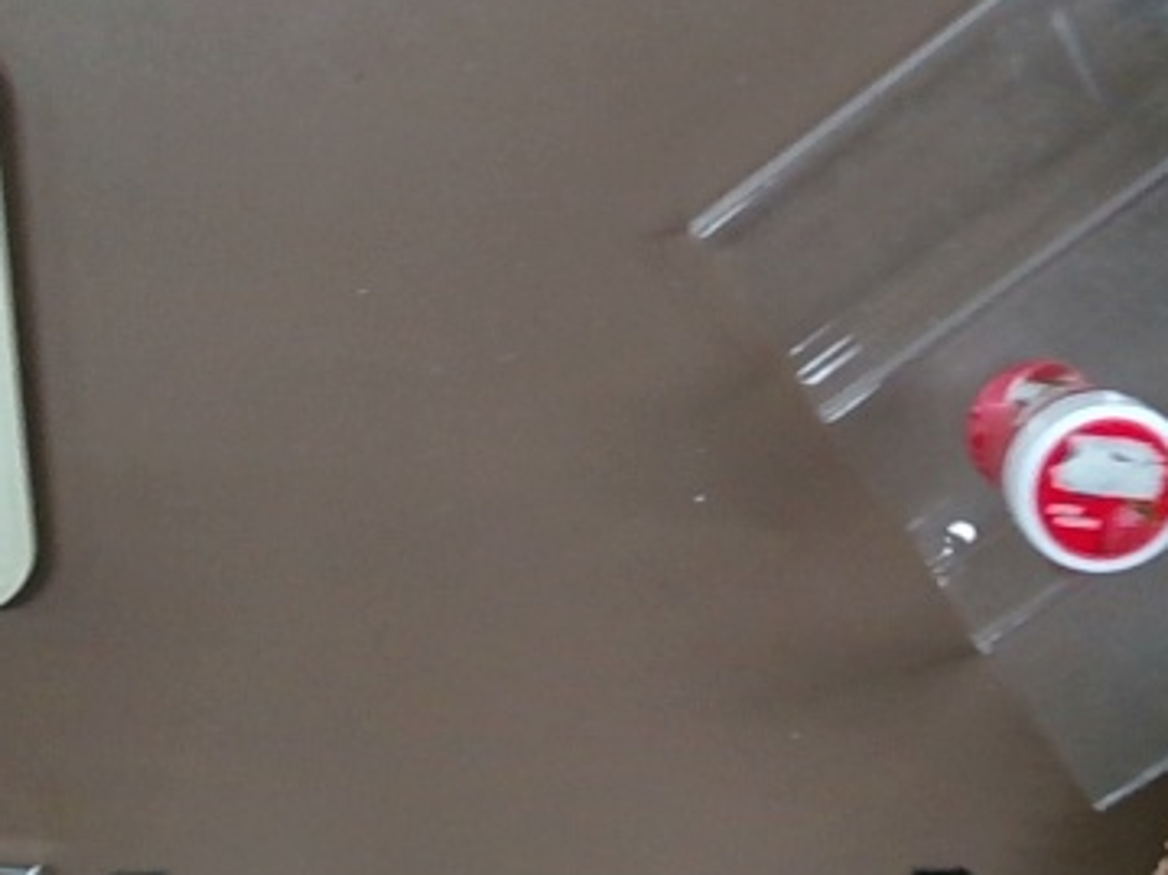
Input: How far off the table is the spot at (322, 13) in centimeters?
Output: about 0.0 cm
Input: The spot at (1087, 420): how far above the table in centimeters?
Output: about 17.3 cm
